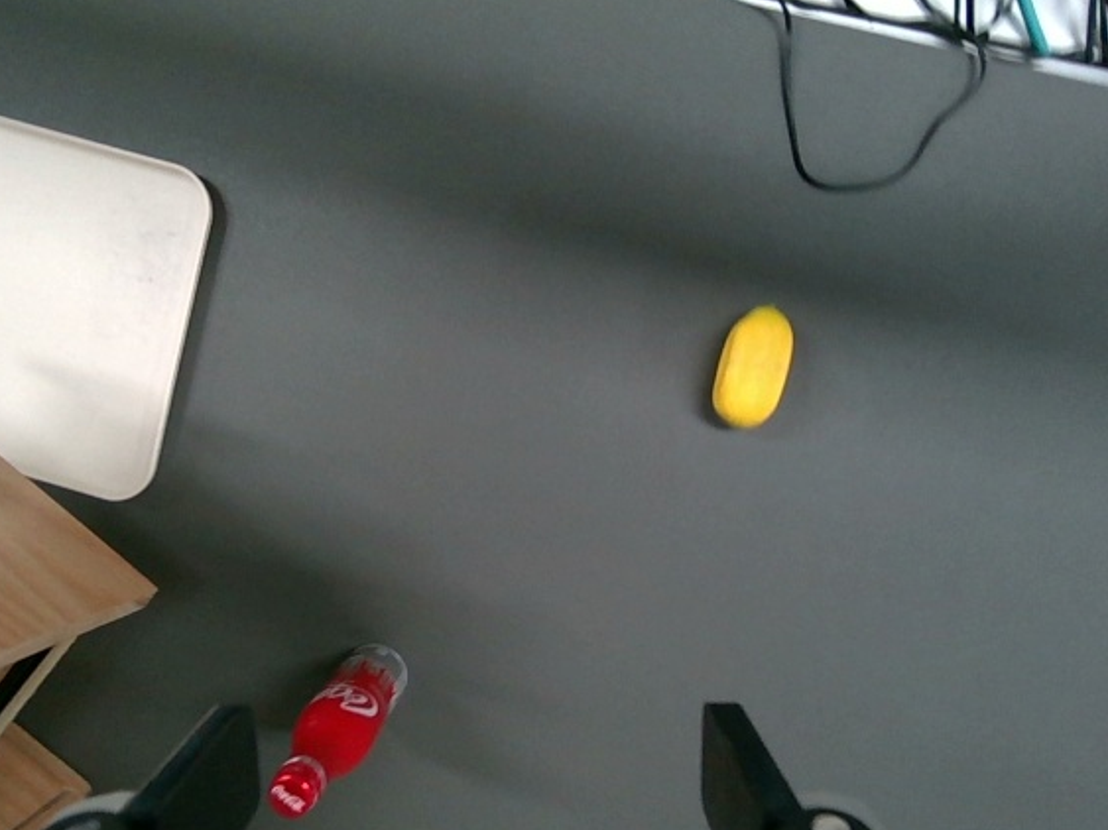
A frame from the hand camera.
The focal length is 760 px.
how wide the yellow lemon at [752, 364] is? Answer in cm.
5 centimetres
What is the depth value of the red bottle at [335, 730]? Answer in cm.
49 centimetres
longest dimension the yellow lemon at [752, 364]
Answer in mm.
91 millimetres
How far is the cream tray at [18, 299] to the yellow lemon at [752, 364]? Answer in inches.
23 inches
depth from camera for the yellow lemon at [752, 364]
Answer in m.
0.54 metres
